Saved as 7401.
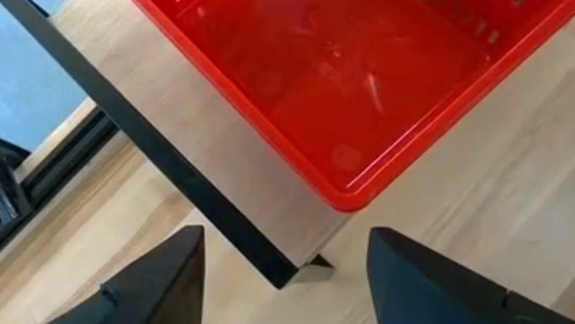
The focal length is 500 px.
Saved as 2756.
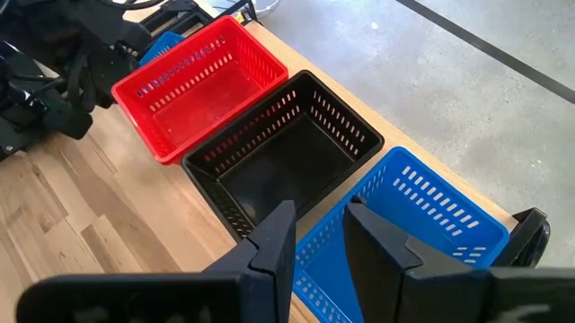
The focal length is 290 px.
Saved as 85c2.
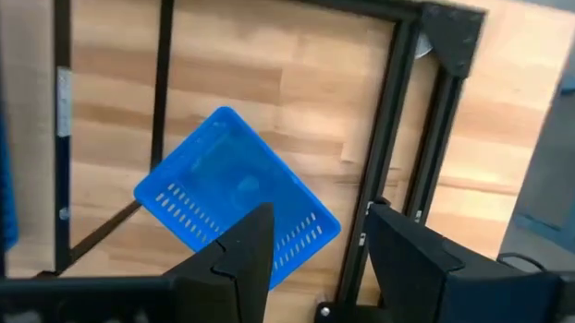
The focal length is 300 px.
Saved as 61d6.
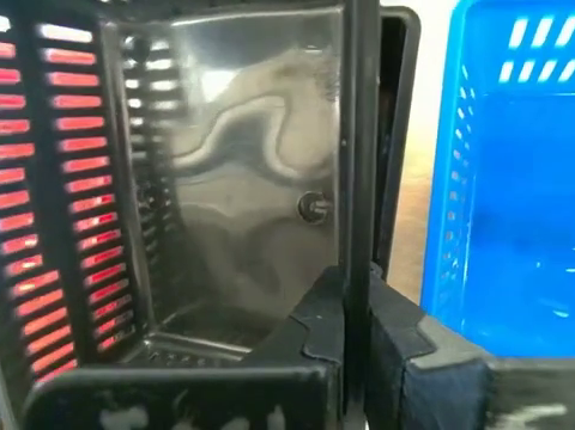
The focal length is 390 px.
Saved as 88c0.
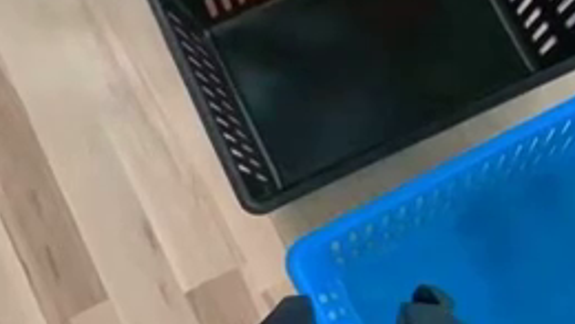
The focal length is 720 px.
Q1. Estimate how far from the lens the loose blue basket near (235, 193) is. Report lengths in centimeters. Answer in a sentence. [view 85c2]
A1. It's 32.6 centimeters away.

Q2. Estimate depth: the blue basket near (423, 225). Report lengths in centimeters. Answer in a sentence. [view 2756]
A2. The depth is 28.7 centimeters.

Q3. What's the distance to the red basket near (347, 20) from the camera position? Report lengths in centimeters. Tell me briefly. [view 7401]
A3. Close to 23.9 centimeters.

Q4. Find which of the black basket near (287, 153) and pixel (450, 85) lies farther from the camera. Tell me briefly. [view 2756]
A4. Looks like pixel (450, 85).

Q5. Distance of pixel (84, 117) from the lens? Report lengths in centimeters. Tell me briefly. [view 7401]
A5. Somewhere near 40.4 centimeters.

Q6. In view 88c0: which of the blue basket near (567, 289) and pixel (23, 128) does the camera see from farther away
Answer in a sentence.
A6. I think pixel (23, 128).

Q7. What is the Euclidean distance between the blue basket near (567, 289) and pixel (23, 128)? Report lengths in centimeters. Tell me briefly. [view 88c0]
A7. Around 35.8 centimeters, point to point.

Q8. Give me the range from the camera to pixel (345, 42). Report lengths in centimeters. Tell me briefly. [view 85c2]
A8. Around 29.8 centimeters.

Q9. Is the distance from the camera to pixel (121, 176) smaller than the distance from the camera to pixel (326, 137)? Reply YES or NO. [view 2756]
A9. NO

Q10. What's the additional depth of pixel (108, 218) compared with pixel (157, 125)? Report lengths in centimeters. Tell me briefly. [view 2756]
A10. By about 12.8 centimeters.

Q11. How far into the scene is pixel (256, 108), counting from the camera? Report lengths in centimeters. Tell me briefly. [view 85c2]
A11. Close to 30.8 centimeters.

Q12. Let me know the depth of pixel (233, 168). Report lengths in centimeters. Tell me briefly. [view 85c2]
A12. Estimated at 31.9 centimeters.

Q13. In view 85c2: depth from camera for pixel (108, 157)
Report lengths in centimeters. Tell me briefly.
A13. Around 30.8 centimeters.

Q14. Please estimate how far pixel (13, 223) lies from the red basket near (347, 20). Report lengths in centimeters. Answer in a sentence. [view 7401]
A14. I get 30.2 centimeters.

